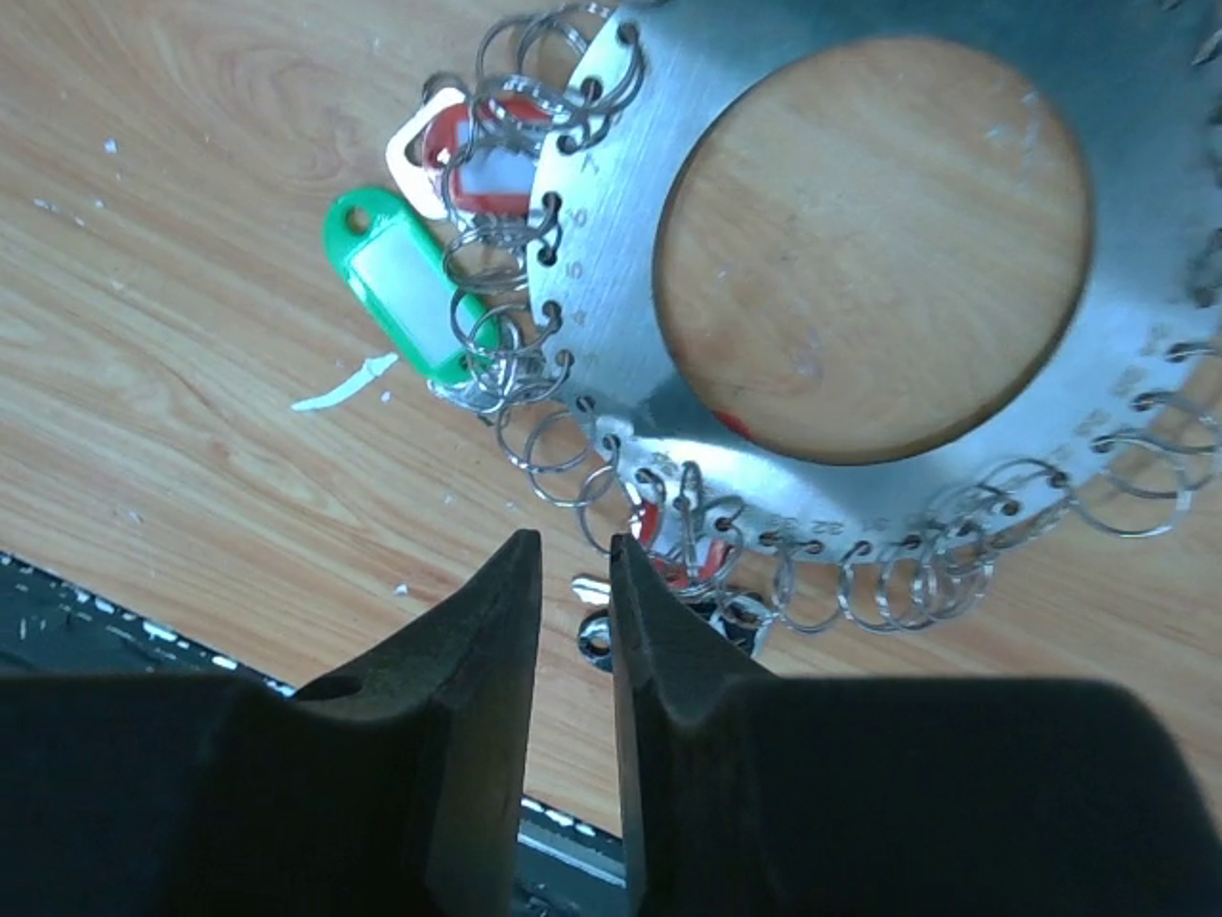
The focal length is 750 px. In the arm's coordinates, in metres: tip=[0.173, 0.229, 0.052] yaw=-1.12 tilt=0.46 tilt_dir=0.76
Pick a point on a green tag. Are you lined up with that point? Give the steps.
Green tag: at (384, 253)
Where the gripper would land: (602, 465)
Gap right in the image ≈ -0.049 m
Gap up in the image ≈ 0.051 m
Image right, in the arm's axes = (cos(yaw), sin(yaw)) = (cos(-1.12), sin(-1.12)) = (0.436, -0.900)
Image up, in the arm's axes = (-sin(yaw), cos(yaw)) = (0.900, 0.436)
Move = gap right * image right + gap up * image up = -0.049 * (0.436, -0.900) + 0.051 * (0.900, 0.436) = (0.025, 0.066) m
Goal = tip + move = (0.173, 0.229) + (0.025, 0.066) = (0.198, 0.295) m
Length of the move = sqrt(0.025^2 + 0.066^2) = 0.071 m
Lined up (within 0.02 m)? 0.071 >= 0.02, so no
